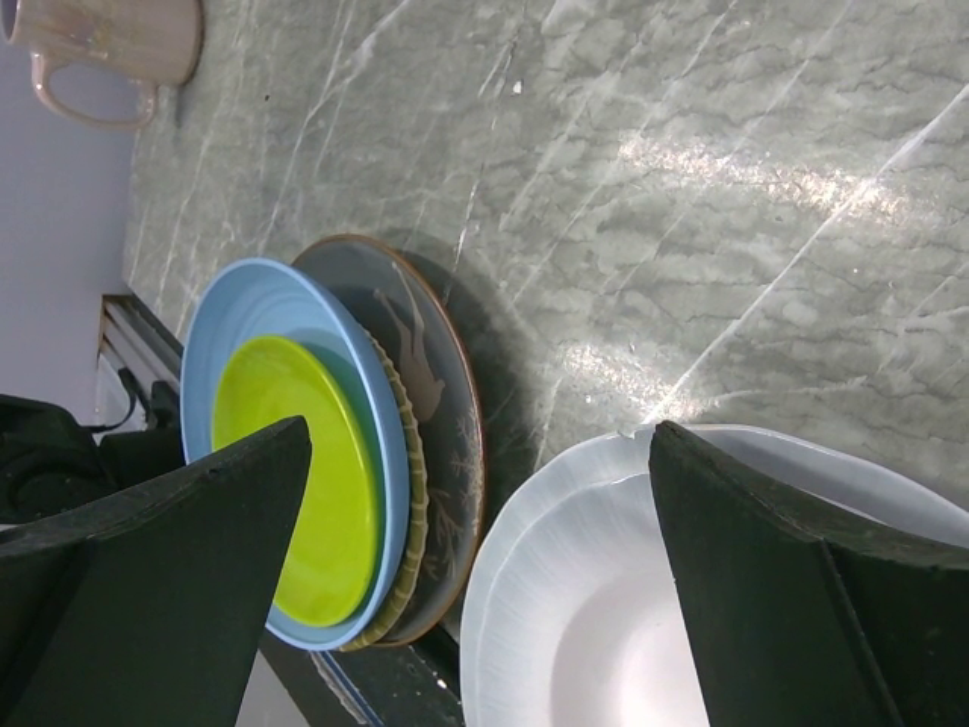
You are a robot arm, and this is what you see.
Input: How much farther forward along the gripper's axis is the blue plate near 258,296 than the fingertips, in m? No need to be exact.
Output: roughly 0.15 m
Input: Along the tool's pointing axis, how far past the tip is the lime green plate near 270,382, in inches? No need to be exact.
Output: roughly 4 in
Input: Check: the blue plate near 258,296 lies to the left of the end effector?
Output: yes
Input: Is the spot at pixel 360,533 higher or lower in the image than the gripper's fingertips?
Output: lower
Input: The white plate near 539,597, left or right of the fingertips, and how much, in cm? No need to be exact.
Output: 2 cm right
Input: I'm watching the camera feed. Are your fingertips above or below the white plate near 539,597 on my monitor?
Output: above
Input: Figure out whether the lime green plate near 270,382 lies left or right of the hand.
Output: left
